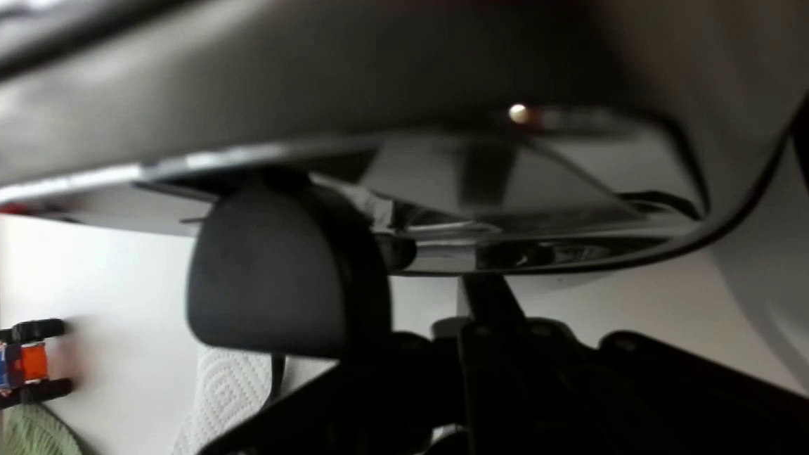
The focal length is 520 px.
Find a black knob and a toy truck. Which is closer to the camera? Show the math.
Black knob: at (268, 276), depth: about 8.1 cm
Toy truck: at (14, 363), depth: about 30.6 cm
Compare the depths: 8.1 < 30.6
Closer: black knob
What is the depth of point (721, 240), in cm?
17.3
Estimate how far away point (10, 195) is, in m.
0.067
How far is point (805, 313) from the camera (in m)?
0.163
